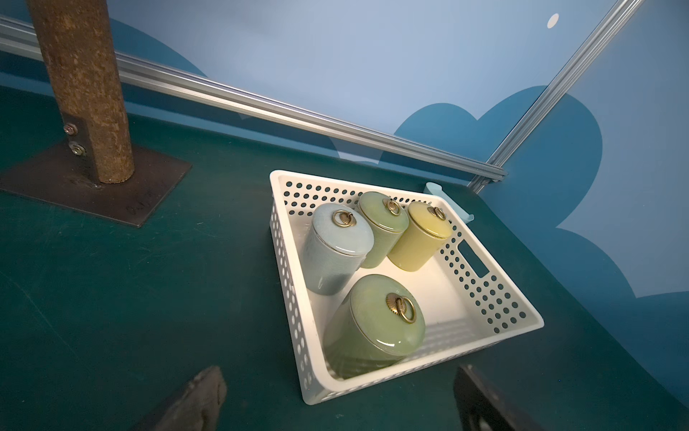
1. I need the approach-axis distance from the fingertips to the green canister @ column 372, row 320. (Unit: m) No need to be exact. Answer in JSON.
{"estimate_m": 0.09}
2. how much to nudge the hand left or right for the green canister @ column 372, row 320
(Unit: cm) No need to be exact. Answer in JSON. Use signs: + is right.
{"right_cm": 3}
